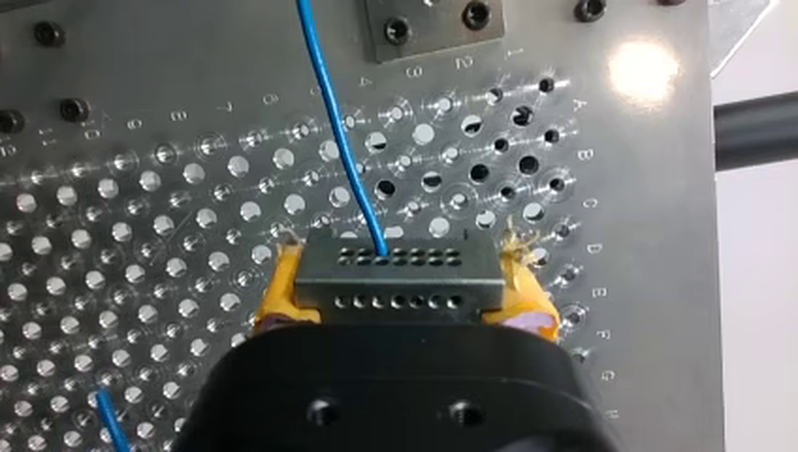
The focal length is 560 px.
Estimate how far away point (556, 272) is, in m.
0.24
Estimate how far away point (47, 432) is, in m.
0.29
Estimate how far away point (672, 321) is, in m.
0.24
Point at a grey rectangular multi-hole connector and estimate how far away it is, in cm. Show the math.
Pixel: (435, 281)
Endpoints: (296, 277), (501, 277)
Size in pixels = 501 - 296 = 205 px
True size ≈ 4.1 cm
Distance = focal length · true size / size in pixels = 560 · 4.1 / 205 = 11.2 cm
